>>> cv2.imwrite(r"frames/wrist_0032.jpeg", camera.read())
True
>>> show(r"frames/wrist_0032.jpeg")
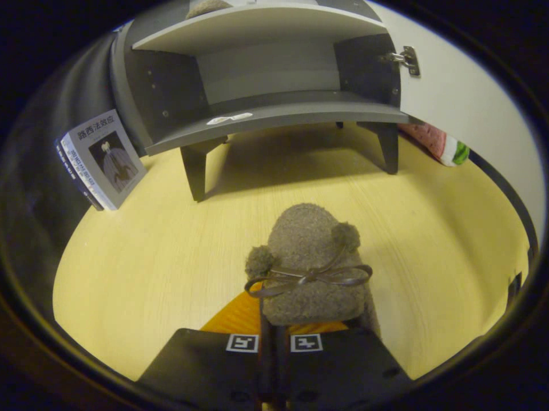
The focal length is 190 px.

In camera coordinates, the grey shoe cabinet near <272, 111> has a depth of twenty-one centimetres.
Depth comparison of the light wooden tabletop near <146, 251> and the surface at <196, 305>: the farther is the light wooden tabletop near <146, 251>.
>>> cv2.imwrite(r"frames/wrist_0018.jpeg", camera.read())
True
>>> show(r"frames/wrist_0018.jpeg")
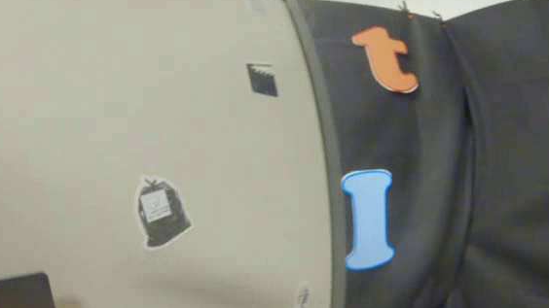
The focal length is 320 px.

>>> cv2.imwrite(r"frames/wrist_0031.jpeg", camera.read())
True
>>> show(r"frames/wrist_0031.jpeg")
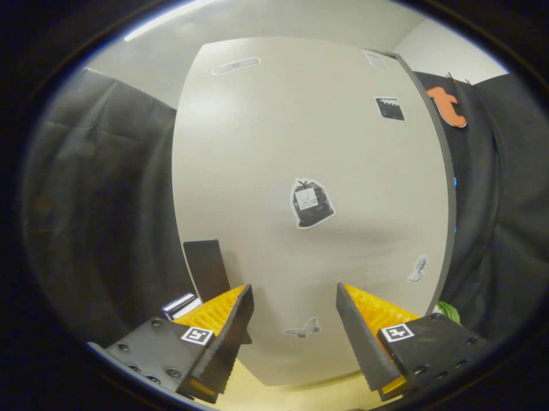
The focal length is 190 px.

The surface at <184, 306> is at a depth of forty-eight centimetres.
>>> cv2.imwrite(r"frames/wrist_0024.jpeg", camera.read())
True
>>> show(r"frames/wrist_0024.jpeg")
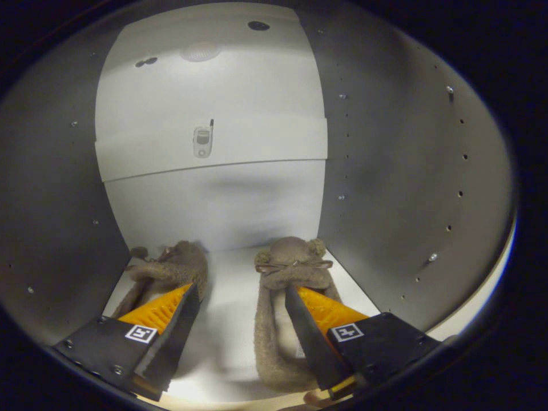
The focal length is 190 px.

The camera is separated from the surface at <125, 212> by twenty-two centimetres.
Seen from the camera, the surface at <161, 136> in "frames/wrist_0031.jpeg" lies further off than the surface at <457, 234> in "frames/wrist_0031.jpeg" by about twenty-four centimetres.
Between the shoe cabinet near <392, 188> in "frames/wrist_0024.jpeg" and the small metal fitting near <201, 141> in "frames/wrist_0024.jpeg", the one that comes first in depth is the shoe cabinet.
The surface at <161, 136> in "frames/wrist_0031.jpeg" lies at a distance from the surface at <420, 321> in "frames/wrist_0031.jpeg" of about one hundred seven centimetres.
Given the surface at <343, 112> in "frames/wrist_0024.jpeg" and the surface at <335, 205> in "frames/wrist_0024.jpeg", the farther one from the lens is the surface at <335, 205> in "frames/wrist_0024.jpeg".
